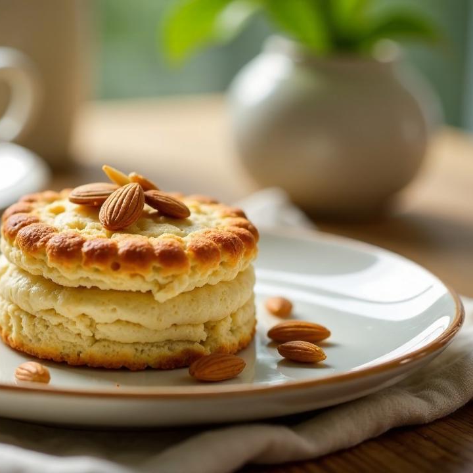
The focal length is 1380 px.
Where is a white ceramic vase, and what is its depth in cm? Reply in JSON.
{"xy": [331, 127], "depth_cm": 63.2}
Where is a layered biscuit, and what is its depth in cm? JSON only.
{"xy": [125, 284], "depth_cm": 41.4}
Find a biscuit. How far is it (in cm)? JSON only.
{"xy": [115, 352], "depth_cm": 42.1}
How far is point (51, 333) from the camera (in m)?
0.427
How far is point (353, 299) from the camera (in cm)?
47.8
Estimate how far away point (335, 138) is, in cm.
63.2
